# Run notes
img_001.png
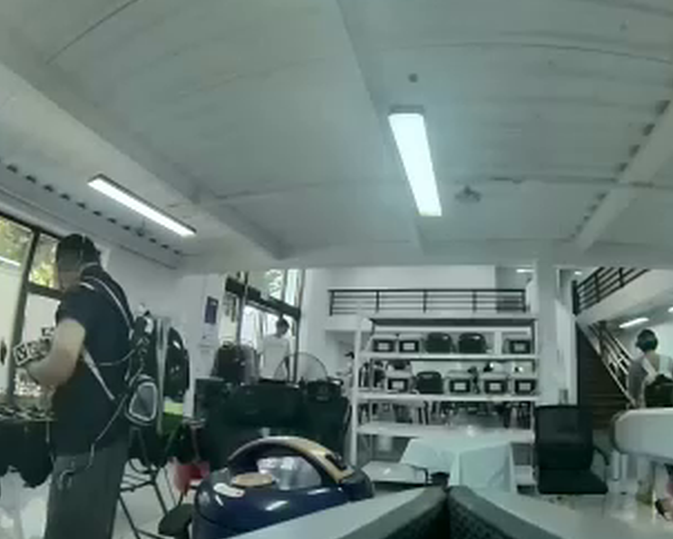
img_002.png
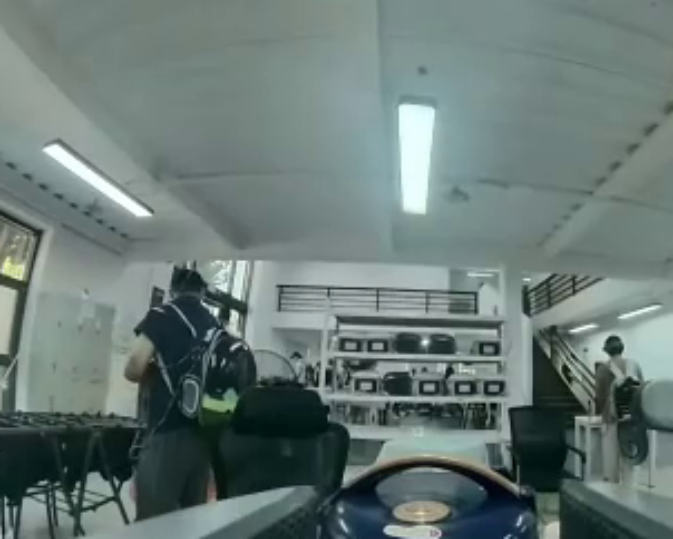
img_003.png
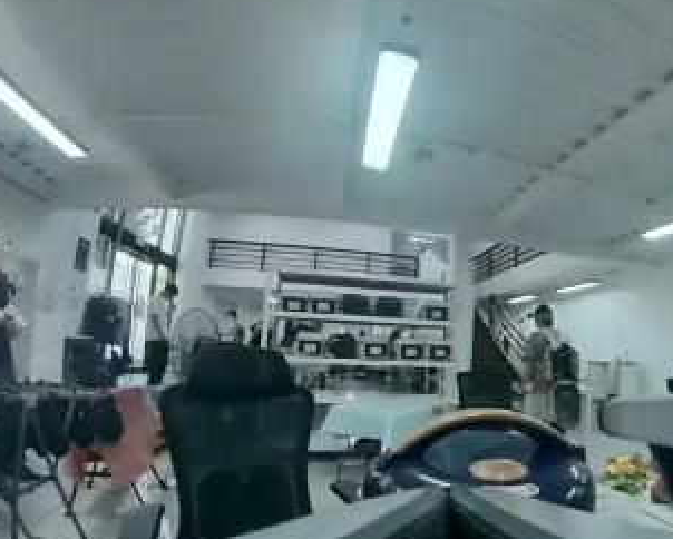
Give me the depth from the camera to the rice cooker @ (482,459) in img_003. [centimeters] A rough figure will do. 30 cm
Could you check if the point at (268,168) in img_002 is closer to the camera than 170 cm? No
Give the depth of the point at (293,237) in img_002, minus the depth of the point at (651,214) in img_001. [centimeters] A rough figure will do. 182 cm
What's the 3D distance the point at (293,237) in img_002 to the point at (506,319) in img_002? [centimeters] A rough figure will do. 271 cm
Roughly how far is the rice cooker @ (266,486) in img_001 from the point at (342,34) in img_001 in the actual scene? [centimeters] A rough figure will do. 173 cm
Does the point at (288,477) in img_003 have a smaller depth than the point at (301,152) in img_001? Yes
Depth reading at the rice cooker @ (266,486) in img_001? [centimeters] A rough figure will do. 39 cm
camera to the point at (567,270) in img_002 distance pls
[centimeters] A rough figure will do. 354 cm
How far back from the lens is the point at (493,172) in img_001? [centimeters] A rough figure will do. 258 cm
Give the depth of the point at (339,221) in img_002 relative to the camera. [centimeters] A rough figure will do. 372 cm
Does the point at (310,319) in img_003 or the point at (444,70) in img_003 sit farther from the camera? The point at (310,319) in img_003
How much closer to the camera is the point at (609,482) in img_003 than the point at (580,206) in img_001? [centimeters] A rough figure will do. 223 cm
